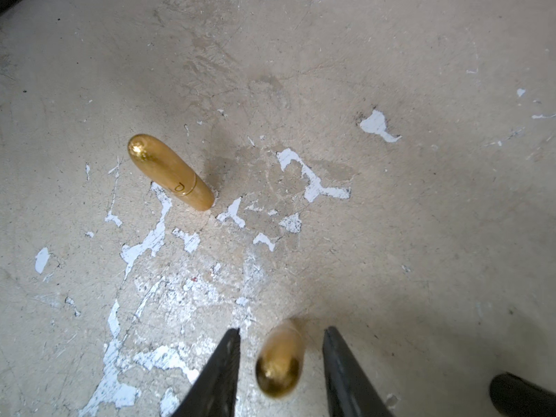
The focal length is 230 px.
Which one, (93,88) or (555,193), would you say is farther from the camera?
(93,88)

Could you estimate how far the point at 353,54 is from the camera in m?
0.205

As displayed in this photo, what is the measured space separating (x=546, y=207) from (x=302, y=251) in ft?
0.531

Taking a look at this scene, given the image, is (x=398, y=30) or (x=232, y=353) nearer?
(x=232, y=353)

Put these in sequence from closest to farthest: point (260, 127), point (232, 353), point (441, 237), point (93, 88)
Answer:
point (232, 353) < point (441, 237) < point (260, 127) < point (93, 88)

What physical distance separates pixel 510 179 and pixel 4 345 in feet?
1.201

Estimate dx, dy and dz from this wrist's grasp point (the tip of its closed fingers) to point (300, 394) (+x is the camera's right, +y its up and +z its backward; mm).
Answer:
(12, -51, -41)

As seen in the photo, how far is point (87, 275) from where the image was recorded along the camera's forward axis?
0.564 feet

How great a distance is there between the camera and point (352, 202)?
0.546 feet

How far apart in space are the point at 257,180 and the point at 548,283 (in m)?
0.193

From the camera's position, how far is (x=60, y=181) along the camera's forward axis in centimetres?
19.9

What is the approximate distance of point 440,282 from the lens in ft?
0.478

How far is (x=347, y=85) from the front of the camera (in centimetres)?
19.6

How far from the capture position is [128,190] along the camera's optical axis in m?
0.189

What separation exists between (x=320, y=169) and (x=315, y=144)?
0.021 meters

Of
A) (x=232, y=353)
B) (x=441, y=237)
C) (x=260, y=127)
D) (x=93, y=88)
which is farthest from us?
(x=93, y=88)

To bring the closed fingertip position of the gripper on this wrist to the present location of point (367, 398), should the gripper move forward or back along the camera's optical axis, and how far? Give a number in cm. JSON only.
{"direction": "back", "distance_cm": 3.4}

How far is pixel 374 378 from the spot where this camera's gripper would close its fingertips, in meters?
0.079

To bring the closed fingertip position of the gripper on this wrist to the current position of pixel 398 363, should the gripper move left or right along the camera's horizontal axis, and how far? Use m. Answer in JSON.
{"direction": "right", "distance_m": 0.069}

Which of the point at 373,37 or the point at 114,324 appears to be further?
the point at 373,37

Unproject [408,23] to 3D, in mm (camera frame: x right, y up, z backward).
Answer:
(118, 155, -209)

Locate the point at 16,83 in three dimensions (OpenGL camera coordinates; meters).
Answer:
(-0.267, 0.119, -0.239)

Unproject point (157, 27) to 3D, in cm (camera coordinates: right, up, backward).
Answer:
(-12.4, 17.4, -24.2)

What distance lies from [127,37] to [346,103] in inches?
9.22

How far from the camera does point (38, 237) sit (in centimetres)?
18.6

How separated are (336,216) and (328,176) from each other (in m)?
0.029

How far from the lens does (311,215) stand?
16.7 cm
